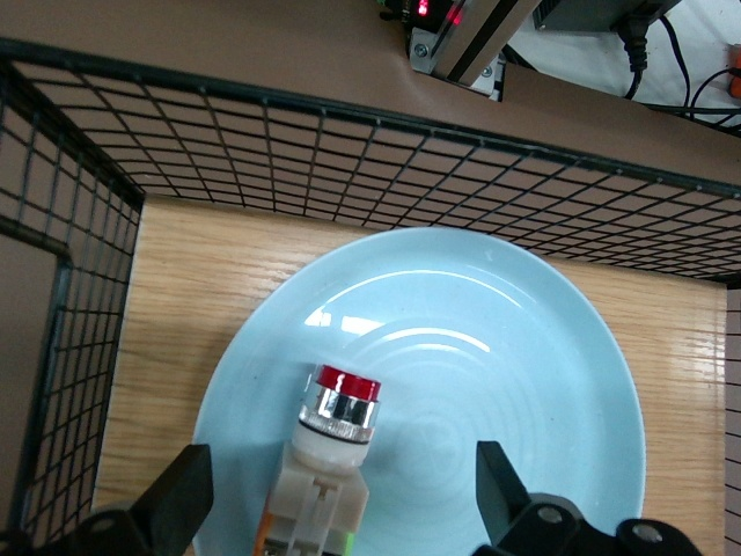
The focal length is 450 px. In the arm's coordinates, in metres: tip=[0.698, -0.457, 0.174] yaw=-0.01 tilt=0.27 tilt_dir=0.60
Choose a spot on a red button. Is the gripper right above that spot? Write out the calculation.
Red button: pixel (329, 445)
Going straight down, the gripper lands at: (346, 452)
Offset right in the image ≈ -0.007 m
Offset up in the image ≈ 0.006 m
Image right, in the arm's axes = (cos(yaw), sin(yaw)) = (cos(-0.01), sin(-0.01)) = (1.000, -0.010)
Image up, in the arm's axes = (-sin(yaw), cos(yaw)) = (0.010, 1.000)
Move = offset right · image right + offset up · image up = -0.007 · (1.000, -0.010) + 0.006 · (0.010, 1.000) = (-0.007, 0.006) m
New position = tip + move = (0.698, -0.457) + (-0.007, 0.006) = (0.691, -0.451) m
Distance to move = √((-0.007)² + 0.006²) = 0.009 m
Lined up (within 0.02 m)? 0.009 < 0.02, so yes
